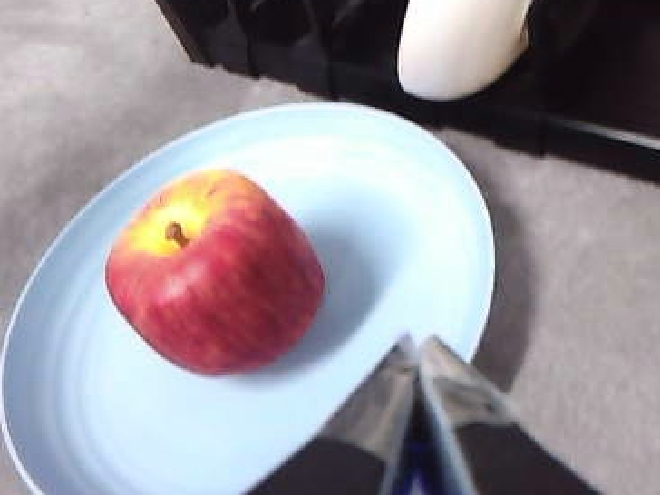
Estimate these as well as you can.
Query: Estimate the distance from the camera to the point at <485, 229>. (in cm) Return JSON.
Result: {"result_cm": 30.4}
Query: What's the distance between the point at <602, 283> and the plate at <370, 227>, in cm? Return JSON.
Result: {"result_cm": 9.9}
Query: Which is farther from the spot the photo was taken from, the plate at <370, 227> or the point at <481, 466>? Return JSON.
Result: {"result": "plate at <370, 227>"}
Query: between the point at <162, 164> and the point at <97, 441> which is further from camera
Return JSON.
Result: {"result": "point at <162, 164>"}
